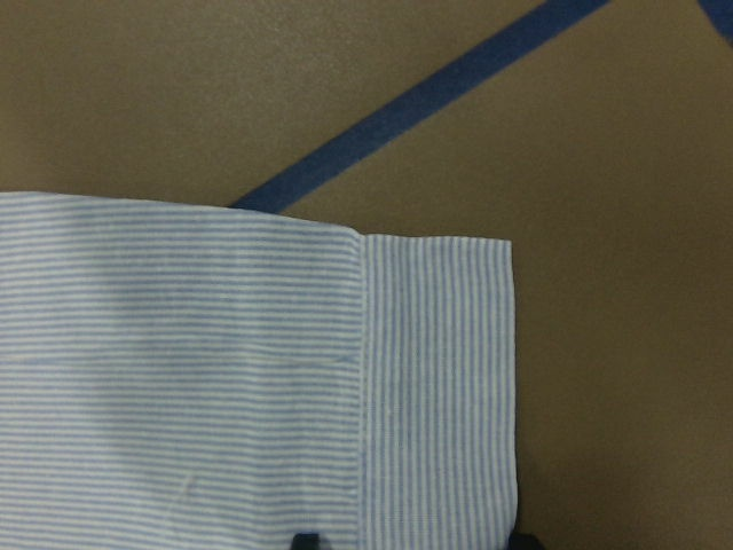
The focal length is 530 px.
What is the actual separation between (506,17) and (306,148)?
7.0cm

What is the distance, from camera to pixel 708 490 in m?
0.145

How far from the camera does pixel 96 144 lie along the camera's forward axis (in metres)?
0.168

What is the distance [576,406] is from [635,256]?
4.5cm

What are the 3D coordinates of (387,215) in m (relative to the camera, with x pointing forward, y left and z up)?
(0.158, -0.006, 0.017)

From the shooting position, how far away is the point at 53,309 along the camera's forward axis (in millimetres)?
164

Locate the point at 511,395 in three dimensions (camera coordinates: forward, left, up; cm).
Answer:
(15.1, -4.1, -3.5)

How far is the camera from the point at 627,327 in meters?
0.149

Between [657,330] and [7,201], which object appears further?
[7,201]

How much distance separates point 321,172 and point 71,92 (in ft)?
0.281

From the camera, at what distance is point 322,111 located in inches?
6.29

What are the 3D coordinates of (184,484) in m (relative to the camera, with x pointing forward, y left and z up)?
(0.157, 0.054, -0.063)

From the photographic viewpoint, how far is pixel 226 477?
0.509 ft

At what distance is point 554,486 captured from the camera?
0.492 feet

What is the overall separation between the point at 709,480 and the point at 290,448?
0.117 meters

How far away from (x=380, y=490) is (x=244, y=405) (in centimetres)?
4.6

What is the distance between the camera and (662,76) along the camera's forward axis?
0.489 feet

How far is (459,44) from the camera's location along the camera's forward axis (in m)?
0.155

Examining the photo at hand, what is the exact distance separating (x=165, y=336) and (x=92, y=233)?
40 millimetres
